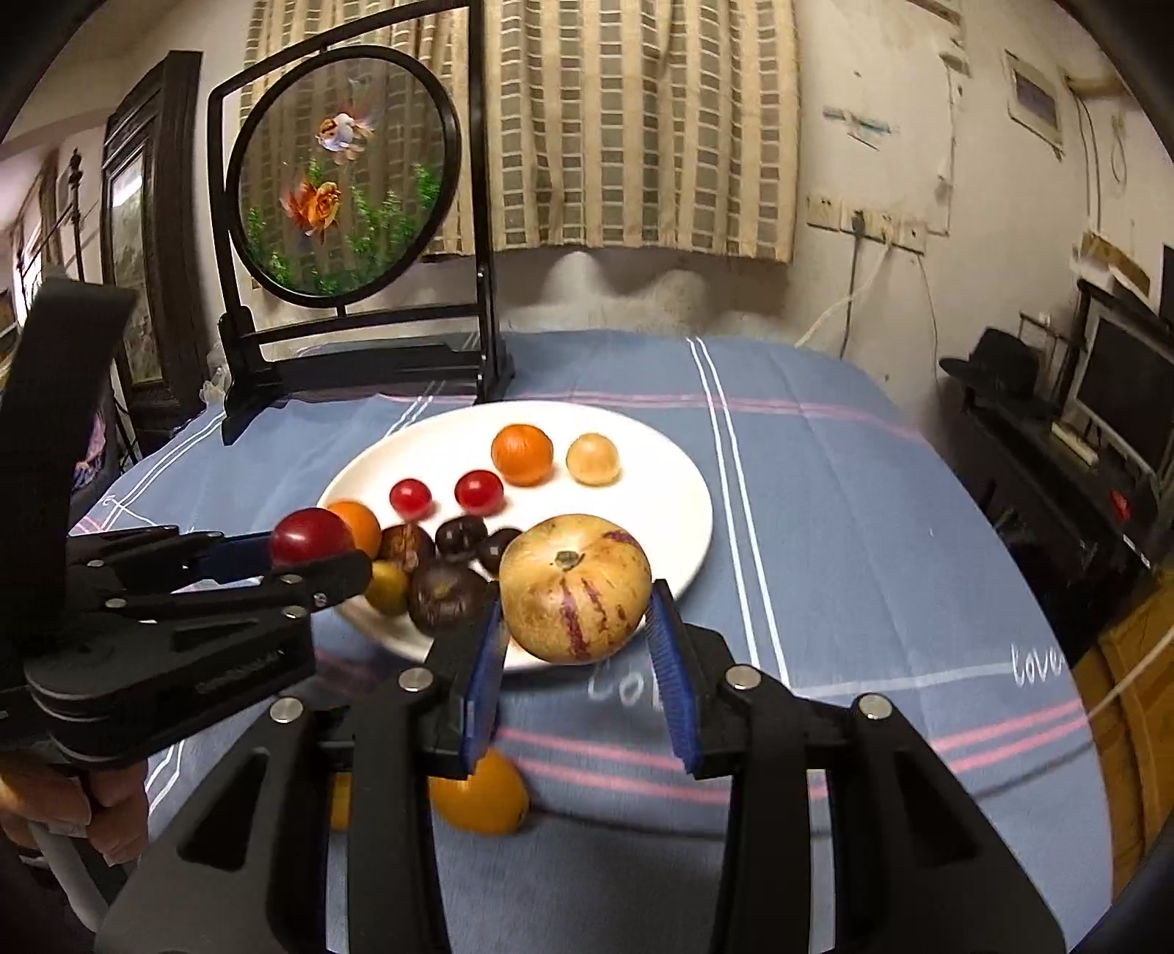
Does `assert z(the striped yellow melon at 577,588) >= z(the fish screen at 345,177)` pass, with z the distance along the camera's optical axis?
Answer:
No.
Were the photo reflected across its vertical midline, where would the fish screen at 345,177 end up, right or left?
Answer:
Right.
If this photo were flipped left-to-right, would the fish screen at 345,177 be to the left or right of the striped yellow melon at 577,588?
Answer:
Right.
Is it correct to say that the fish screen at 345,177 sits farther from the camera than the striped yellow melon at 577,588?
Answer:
Yes.
